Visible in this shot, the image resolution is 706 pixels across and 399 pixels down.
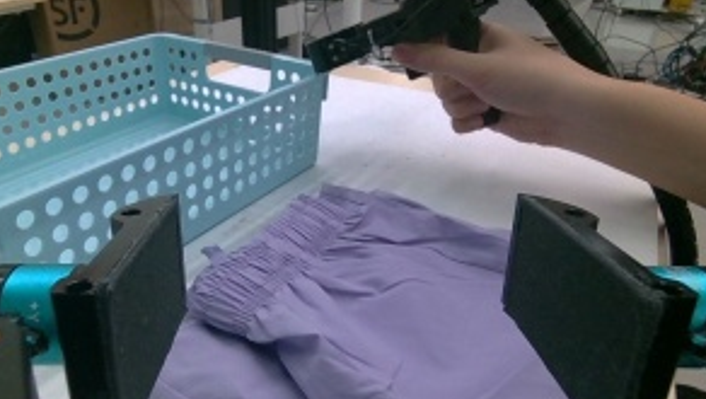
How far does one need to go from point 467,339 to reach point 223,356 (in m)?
0.122

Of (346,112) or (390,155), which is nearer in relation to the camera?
(390,155)

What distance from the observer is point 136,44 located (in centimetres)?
49.5

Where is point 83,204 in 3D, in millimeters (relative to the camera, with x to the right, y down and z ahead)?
(-136, 2, 253)

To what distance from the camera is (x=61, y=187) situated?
23.8cm

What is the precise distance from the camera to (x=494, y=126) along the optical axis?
417 mm

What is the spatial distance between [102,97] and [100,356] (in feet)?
1.518

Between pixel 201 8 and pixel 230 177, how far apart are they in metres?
2.363

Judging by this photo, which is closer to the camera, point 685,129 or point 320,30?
point 685,129

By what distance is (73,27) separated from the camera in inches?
91.82

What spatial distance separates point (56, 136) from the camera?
0.433m

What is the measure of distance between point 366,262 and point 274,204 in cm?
11.6

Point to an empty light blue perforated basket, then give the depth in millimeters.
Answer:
[88,139], 461 millimeters

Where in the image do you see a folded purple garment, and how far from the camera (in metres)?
[392, 334], 0.268 metres

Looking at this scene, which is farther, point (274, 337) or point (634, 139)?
point (634, 139)

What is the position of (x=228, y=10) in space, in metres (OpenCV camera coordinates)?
(-0.628, -0.943, 2.622)

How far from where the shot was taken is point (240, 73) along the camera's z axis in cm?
69.9

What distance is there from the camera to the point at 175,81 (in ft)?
1.667

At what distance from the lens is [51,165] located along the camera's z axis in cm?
42.5
